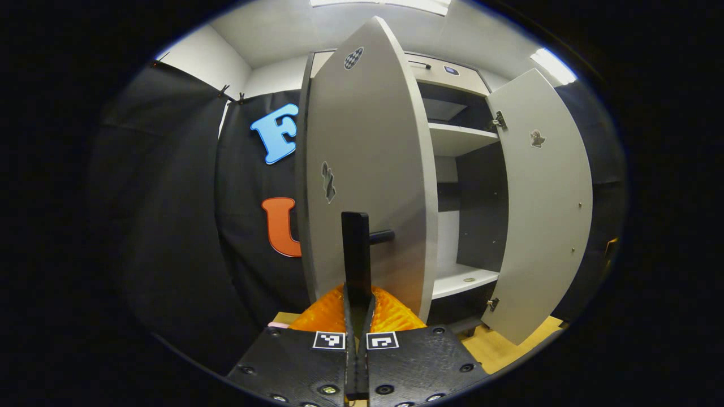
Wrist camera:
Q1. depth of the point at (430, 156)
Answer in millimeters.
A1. The camera is 119 millimeters from the point at (430, 156).

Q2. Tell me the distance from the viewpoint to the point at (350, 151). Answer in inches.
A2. Estimated at 7.5 inches.

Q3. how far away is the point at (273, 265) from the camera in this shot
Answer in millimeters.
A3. Approximately 761 millimeters.

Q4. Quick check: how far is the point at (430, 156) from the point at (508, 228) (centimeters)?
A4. ~41.5 centimeters

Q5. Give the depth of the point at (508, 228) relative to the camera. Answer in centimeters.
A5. About 34.5 centimeters from the camera.

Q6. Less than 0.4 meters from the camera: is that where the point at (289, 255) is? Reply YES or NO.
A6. NO

